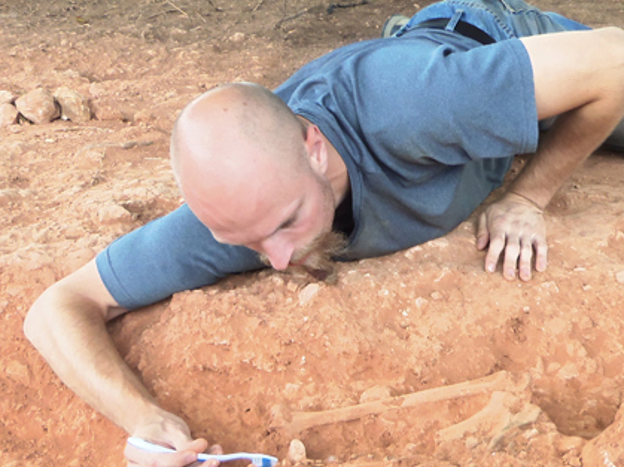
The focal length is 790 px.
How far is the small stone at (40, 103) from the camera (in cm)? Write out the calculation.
Endpoints: (20, 114), (52, 96)
Physical size ≈ 17.2 cm
Size in pixels = √((52 - 20)² + (114 - 96)²) = 37 px
Distance from the camera = focal length · physical size / size in pixels = 790 · 17.2 / 37 = 367.2 cm
